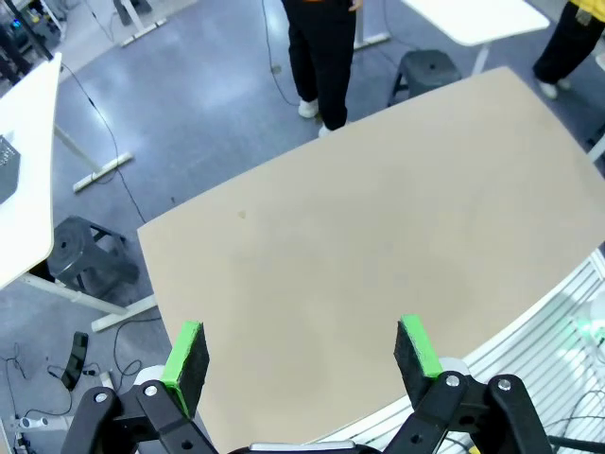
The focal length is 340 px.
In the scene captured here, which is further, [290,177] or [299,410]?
[290,177]

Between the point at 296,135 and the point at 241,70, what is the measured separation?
75.8cm

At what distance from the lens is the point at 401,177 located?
0.760 m

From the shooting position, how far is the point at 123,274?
1.590 m

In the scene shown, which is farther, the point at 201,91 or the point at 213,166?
the point at 201,91

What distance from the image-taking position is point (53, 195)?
201.6 cm

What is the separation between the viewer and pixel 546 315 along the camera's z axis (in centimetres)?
72.5

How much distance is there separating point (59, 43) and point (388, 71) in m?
3.896

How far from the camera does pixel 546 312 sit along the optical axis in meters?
0.728

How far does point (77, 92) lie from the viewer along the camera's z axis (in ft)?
8.004

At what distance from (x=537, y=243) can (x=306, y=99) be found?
58.43 inches

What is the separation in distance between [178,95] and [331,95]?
128.4cm

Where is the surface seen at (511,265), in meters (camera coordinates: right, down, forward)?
(0.461, 0.070, 0.654)

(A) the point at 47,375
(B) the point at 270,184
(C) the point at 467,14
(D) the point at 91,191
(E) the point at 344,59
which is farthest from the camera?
(D) the point at 91,191

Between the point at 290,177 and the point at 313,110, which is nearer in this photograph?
the point at 290,177

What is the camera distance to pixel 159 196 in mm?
1877

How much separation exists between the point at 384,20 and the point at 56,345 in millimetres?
3224

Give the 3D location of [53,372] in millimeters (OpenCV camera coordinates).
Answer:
(-1473, 822, 1533)

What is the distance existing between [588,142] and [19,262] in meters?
3.083

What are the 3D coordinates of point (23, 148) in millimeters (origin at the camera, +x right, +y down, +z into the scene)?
(-1095, -335, 997)

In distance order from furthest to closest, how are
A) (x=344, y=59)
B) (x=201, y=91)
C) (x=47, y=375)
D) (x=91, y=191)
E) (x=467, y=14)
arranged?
(x=201, y=91) > (x=91, y=191) > (x=47, y=375) > (x=344, y=59) > (x=467, y=14)

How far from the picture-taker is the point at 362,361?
623mm

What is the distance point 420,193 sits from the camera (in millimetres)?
740
